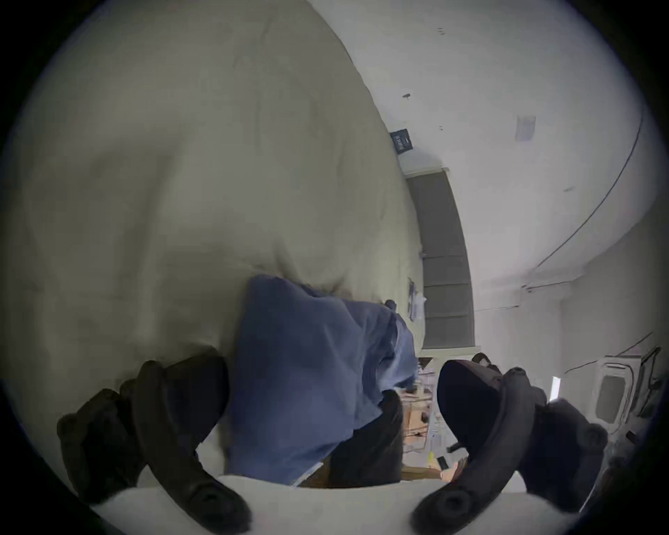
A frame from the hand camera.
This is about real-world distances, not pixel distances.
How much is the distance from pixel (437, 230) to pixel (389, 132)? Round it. 65 cm.
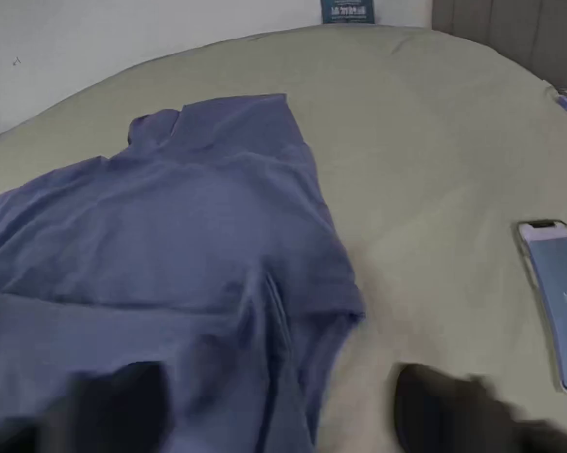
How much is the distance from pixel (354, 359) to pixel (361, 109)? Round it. 27 cm.
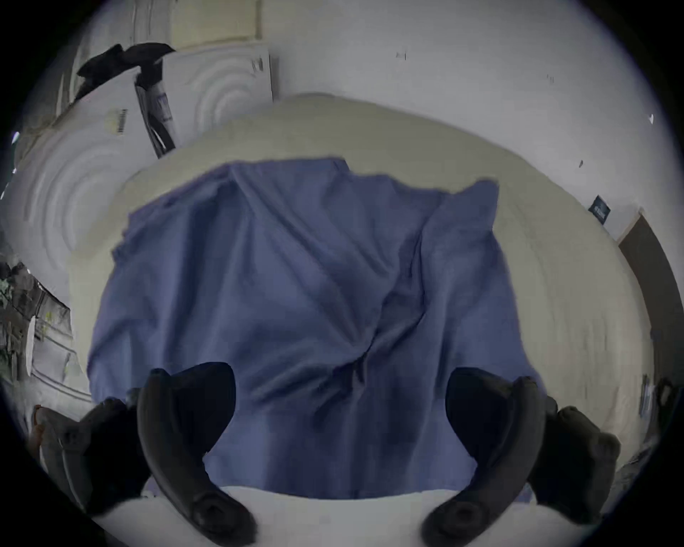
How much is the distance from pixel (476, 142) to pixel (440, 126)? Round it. 12 cm.
